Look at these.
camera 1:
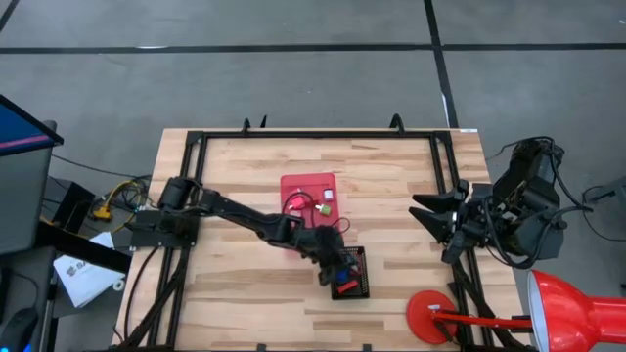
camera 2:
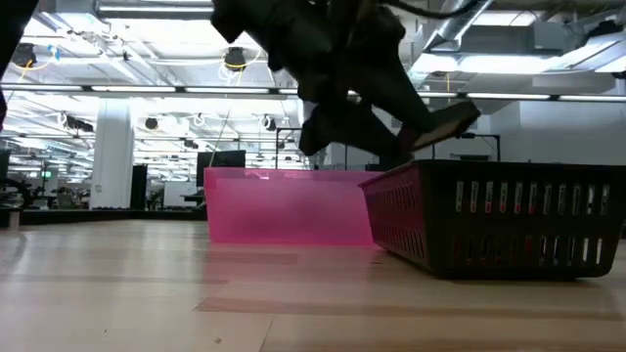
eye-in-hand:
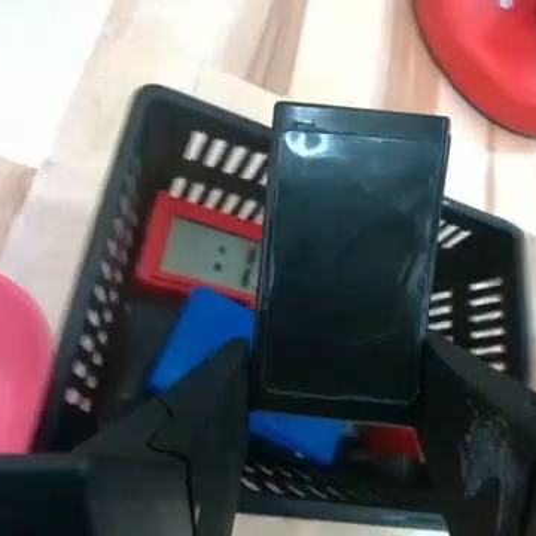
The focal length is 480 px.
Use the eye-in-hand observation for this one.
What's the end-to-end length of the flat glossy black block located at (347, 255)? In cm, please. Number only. 5.9
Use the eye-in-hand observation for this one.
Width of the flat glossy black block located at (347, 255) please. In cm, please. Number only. 3.2
